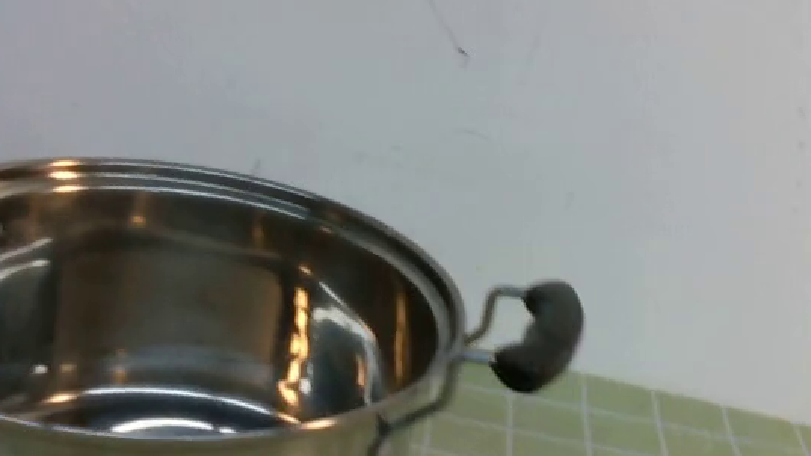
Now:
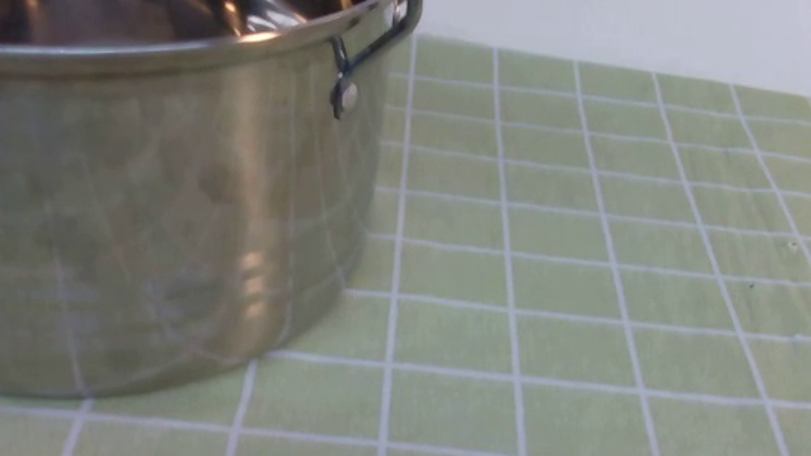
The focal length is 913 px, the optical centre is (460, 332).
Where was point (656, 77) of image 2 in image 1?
[655, 395]
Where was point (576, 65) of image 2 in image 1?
[584, 379]
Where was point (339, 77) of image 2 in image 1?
[377, 438]
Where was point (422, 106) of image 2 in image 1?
[441, 408]
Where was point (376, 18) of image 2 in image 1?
[414, 396]
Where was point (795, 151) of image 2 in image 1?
out of view
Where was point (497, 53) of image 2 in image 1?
hidden
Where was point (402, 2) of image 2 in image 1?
[436, 377]
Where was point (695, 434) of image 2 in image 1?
out of view
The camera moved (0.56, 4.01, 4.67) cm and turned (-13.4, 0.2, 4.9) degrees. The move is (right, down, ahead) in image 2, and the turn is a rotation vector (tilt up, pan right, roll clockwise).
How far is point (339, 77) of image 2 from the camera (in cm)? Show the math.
In image 1: (377, 438)
Lens distortion: small
With the camera's turn undone = (377, 438) rotated by (13.4, -0.2, -4.9) degrees = (374, 231)
Disparity in y = 231 - 77 = 154 px
Pixels from centre = 231 - 332 = -101 px
Depth = (focal length · move down - pixels from centre · move ahead) / disparity = (913 · 4.01 - (-101) · 4.67) / 154 = (3661.13 - (-471.67)) / 154 = 4132.8 / 154 = 26.8 cm
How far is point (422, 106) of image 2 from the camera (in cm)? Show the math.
In image 1: (441, 408)
Lens distortion: small
With the camera's turn undone = (441, 408) rotated by (13.4, -0.2, -4.9) degrees = (435, 195)
Disparity in y = 195 - 106 = 89 px
Pixels from centre = 195 - 332 = -137 px
Depth = (focal length · move down - pixels from centre · move ahead) / disparity = (913 · 4.01 - (-137) · 4.67) / 89 = (3661.13 - (-639.79)) / 89 = 4300.92 / 89 = 48.3 cm
